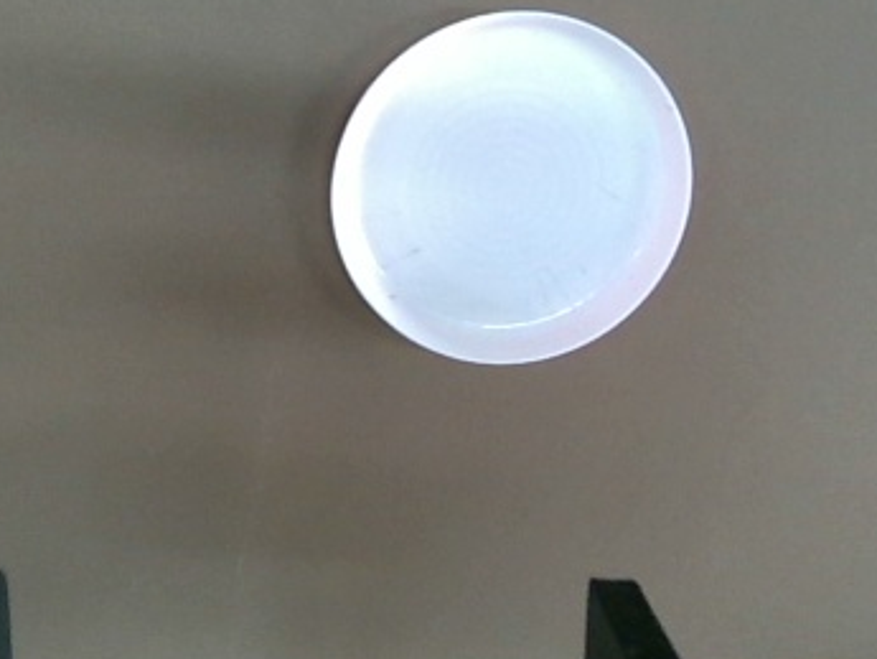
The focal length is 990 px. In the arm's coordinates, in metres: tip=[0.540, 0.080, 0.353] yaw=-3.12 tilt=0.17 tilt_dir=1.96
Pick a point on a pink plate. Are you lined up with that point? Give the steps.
Pink plate: pixel (509, 192)
Going straight down, the gripper lands at: (299, 171)
Gap right in the picture ≈ 0.108 m
Gap up in the picture ≈ -0.013 m
Picture right, in the arm's axes = (cos(yaw), sin(yaw)) = (cos(-3.12), sin(-3.12)) = (-1.000, -0.022)
Picture up, in the arm's axes = (-sin(yaw), cos(yaw)) = (0.022, -1.000)
Move = gap right × picture right + gap up × picture up = 0.108 × (-1.000, -0.022) + (-0.013) × (0.022, -1.000) = (-0.108, 0.011) m
New position = tip + move = (0.540, 0.080) + (-0.108, 0.011) = (0.432, 0.091) m
Length of the move = √((-0.108)² + 0.011²) = 0.109 m
Lined up (within 0.02 m)? 0.109 ≥ 0.02, so no
